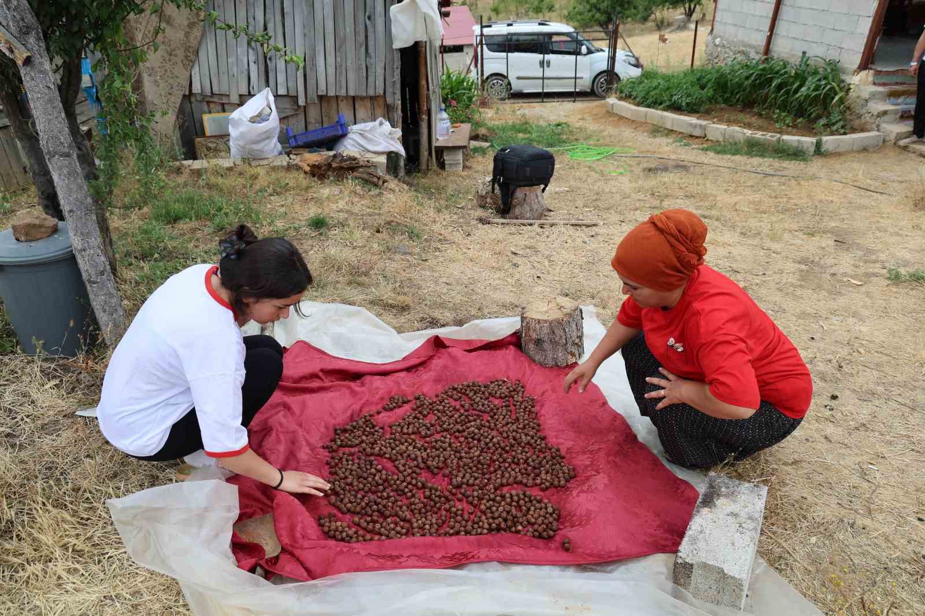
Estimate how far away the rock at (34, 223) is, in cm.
333.2
